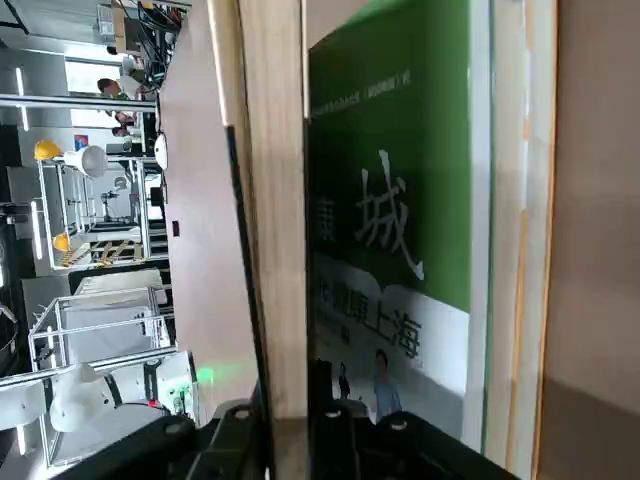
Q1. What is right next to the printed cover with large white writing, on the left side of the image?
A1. A pale wooden panel

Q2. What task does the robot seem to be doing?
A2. It seems to be handling a book next to a wooden panel.

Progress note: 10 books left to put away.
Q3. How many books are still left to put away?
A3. 10 books

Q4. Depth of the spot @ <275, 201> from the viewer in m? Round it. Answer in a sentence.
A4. In this image, the depth of the spot @ <275, 201> is roughly 0.09 m.

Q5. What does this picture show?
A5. A sideways view past dark gripper fingers of a green and white book beside pale wooden panels, with a workshop-like room in the background.

